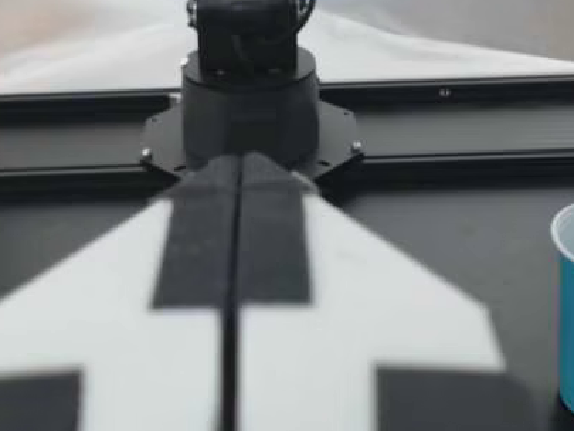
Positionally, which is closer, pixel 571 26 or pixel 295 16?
pixel 295 16

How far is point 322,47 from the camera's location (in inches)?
40.02

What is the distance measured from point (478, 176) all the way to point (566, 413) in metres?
0.316

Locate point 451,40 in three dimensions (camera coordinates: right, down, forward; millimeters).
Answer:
(183, -195, 1014)

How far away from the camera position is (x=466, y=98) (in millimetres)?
998

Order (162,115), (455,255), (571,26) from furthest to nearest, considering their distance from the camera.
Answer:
(571,26)
(162,115)
(455,255)

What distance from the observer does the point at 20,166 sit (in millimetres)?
853

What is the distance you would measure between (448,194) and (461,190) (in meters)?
0.016

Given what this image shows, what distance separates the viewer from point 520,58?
1035mm

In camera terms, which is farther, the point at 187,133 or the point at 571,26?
the point at 571,26

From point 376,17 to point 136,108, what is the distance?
0.925 ft

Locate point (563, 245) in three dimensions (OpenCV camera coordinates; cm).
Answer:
(15.6, 1.7, 52.4)

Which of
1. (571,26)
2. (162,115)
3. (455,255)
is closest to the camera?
(455,255)

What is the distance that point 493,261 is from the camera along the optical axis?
71.5 cm

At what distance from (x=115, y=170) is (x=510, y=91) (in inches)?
17.80

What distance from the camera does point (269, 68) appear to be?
30.04 inches

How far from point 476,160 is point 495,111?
0.153m

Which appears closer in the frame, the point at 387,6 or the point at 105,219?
the point at 105,219

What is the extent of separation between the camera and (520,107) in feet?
3.218

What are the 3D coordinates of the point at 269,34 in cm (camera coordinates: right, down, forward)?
(-1.4, -14.7, 73.0)

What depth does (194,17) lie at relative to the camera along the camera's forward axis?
0.719 meters

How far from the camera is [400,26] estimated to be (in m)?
1.004

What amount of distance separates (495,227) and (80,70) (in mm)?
486
